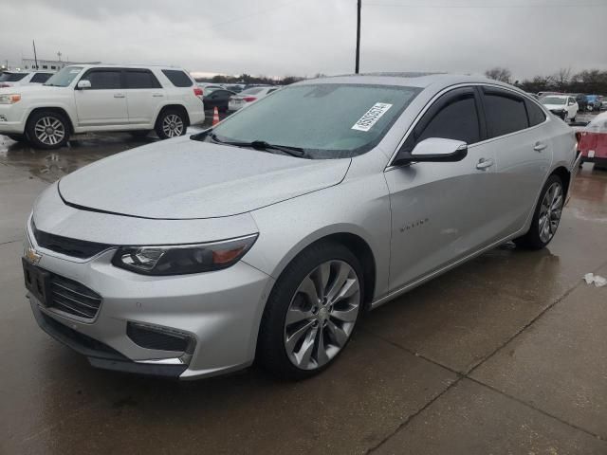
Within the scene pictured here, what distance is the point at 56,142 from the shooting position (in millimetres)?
10547

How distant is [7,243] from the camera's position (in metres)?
4.68

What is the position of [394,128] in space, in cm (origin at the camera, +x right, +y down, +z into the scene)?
(54, -59, 303)

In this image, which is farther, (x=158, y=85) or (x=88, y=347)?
(x=158, y=85)

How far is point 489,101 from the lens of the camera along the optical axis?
3.88 metres

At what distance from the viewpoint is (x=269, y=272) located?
229 centimetres

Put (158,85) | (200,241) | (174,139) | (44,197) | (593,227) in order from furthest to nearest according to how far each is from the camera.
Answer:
(158,85)
(593,227)
(174,139)
(44,197)
(200,241)

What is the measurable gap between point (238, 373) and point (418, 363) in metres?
1.04

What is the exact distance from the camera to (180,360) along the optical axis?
2199 millimetres

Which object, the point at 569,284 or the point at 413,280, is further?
the point at 569,284

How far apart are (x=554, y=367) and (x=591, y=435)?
23.0 inches

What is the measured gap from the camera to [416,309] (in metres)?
3.62

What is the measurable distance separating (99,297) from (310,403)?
1.15 meters

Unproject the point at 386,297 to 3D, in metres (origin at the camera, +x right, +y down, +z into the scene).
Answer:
(0.51, 0.43, 3.10)

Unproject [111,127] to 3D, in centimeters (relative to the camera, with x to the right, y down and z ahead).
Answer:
(-420, -219, 1107)

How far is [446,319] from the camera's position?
3.47m

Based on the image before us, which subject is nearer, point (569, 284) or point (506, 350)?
point (506, 350)

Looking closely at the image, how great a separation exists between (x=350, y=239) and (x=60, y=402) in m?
1.68

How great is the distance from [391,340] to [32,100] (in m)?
9.59

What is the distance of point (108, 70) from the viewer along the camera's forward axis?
11.0m

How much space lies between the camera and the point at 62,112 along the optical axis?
34.3 feet

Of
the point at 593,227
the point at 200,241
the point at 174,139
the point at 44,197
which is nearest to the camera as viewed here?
the point at 200,241

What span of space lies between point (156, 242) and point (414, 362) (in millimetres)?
1650
